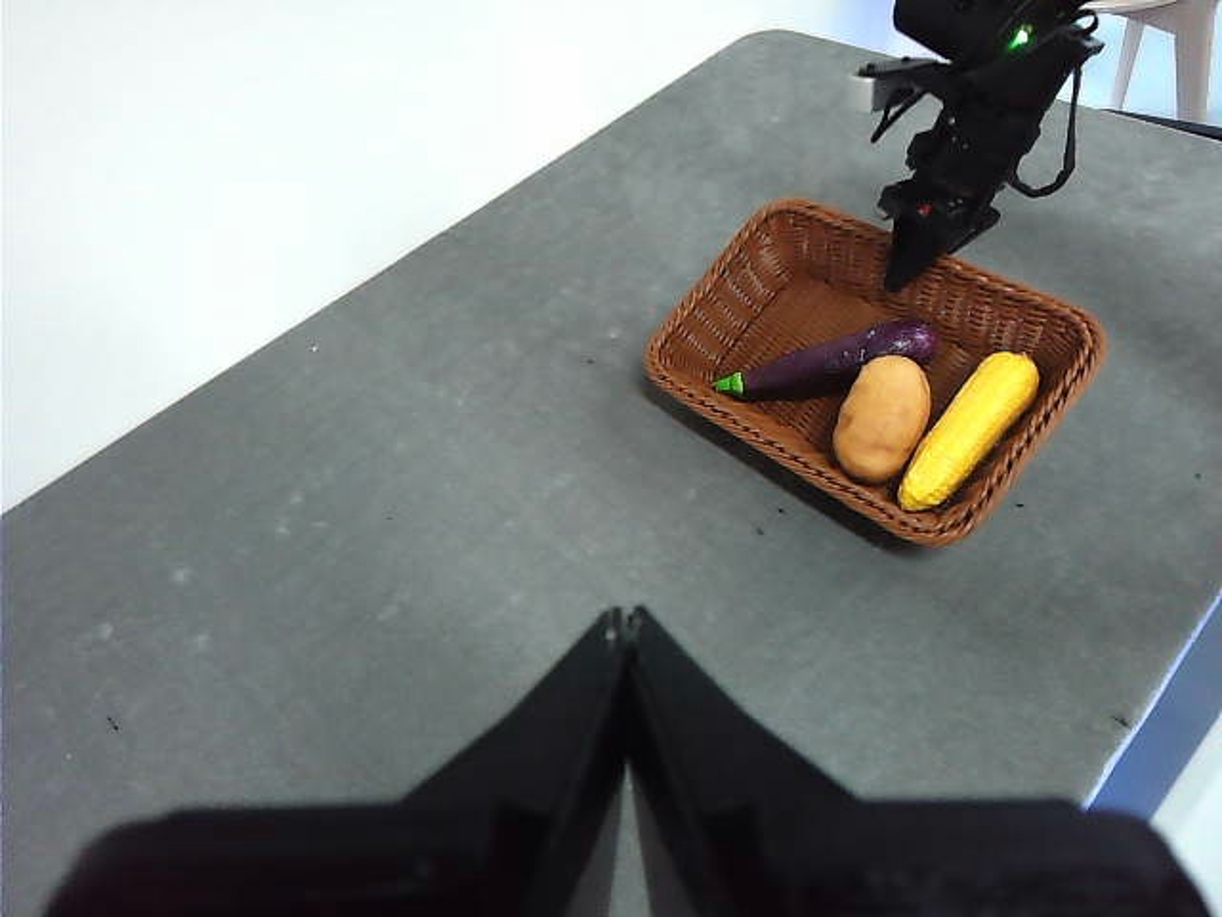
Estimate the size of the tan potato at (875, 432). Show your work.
Physical size: about 9.4 cm
Edge pixels: (852, 475), (914, 361)
Size in the image = sqrt((914 - 852)^2 + (475 - 361)^2) = 130 px
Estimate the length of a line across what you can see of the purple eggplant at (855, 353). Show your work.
Physical size: about 16.6 cm
Edge pixels: (717, 388), (936, 334)
Size in the image = sqrt((936 - 717)^2 + (388 - 334)^2) = 226 px
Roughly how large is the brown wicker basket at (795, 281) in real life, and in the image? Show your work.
Physical size: about 28.5 cm
Edge pixels: (720, 255), (1033, 451)
Size in the image = sqrt((1033 - 720)^2 + (451 - 255)^2) = 369 px
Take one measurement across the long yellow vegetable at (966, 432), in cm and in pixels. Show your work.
Physical size: about 3.7 cm
Edge pixels: (943, 413), (987, 450)
Size in the image = sqrt((987 - 943)^2 + (450 - 413)^2) = 57 px
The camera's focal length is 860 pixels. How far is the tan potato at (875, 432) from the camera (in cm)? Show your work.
Depth = focal length * physical size / size in the image = 860 * 9.4 / 130 = 62.2 cm
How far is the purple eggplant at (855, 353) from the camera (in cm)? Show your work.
Depth = focal length * physical size / size in the image = 860 * 16.6 / 226 = 63.2 cm
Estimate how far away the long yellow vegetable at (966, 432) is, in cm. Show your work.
Depth = focal length * physical size / size in the image = 860 * 3.7 / 57 = 55.8 cm
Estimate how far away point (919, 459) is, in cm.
57.8
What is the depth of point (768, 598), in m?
0.593
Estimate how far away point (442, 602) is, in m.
0.632
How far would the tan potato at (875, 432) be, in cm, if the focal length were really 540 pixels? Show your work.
Depth = focal length * physical size / size in the image = 540 * 9.4 / 130 = 39.0 cm
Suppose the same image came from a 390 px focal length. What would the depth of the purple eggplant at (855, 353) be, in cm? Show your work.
Depth = focal length * physical size / size in the image = 390 * 16.6 / 226 = 28.6 cm
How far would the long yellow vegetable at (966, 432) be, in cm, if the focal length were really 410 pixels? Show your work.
Depth = focal length * physical size / size in the image = 410 * 3.7 / 57 = 26.6 cm
